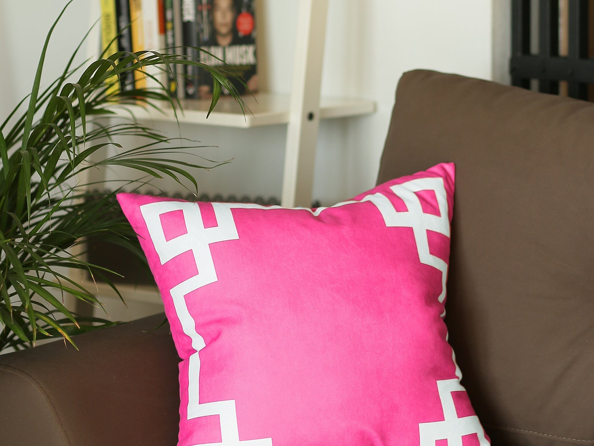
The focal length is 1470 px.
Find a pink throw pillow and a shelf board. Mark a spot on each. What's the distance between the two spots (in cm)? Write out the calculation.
Pink throw pillow: pixel (312, 349), depth ~ 187.9 cm
Shelf board: pixel (252, 114), depth ~ 242.3 cm
Difference across the image ~ 37.0 cm
Depth difference = 242.3 - 187.9 = 54.4 cm
Total distance = sqrt(difference across the image**2 + depth difference**2) = sqrt(37.0**2 + 54.4**2) = 65.8 cm
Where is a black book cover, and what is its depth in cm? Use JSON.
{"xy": [125, 6], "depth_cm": 259.9}
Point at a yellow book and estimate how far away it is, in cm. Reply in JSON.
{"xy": [107, 17], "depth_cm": 261.6}
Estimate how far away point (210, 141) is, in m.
2.803
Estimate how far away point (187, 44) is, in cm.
258.7
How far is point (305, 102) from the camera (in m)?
2.471
